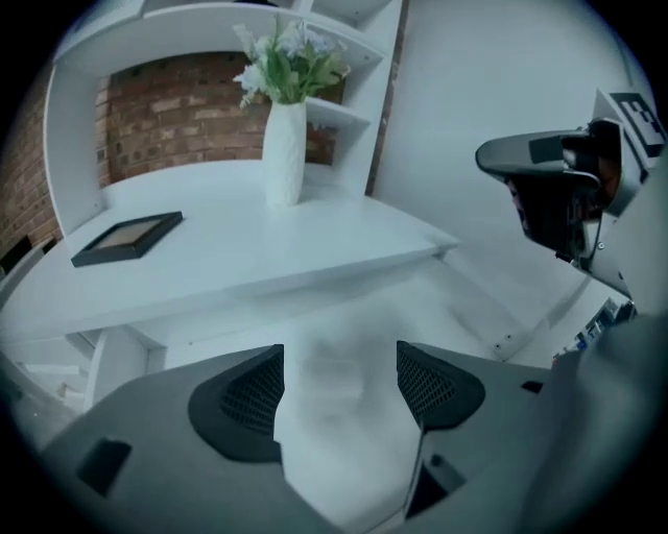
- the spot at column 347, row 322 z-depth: 23.2 centimetres
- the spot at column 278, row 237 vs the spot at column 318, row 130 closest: the spot at column 278, row 237
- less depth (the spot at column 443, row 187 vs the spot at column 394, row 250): the spot at column 394, row 250
